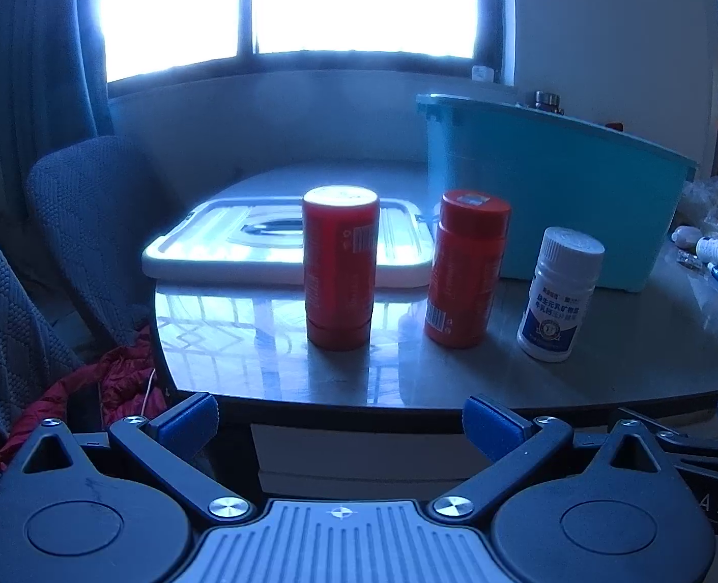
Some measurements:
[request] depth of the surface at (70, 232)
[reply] ~62.0 cm
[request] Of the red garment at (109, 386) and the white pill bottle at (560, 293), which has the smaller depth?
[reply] the white pill bottle
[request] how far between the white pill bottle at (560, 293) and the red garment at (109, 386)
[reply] ~66.1 cm
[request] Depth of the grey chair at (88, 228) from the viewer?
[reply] ~67.1 cm
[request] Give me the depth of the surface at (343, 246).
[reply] ~22.7 cm
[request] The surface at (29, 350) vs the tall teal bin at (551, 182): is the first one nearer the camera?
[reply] nope
